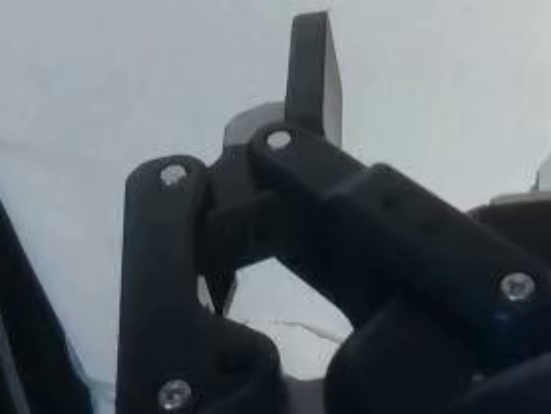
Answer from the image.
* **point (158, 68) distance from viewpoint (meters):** 0.711
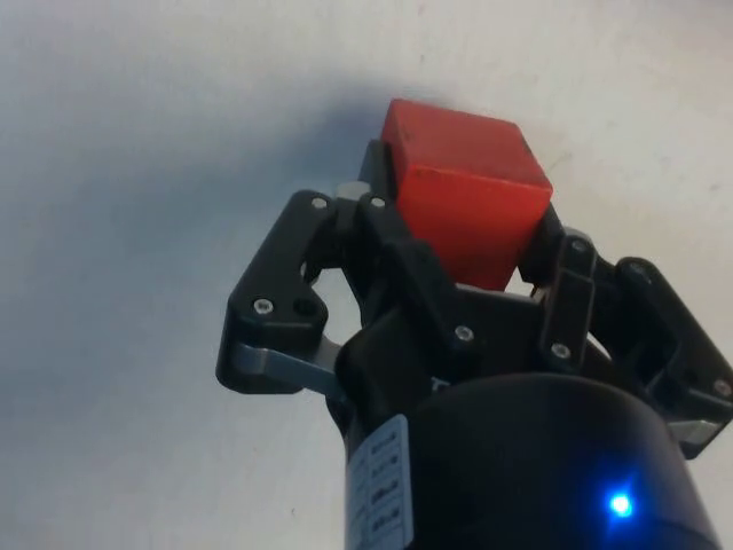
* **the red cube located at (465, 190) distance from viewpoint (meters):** 0.206
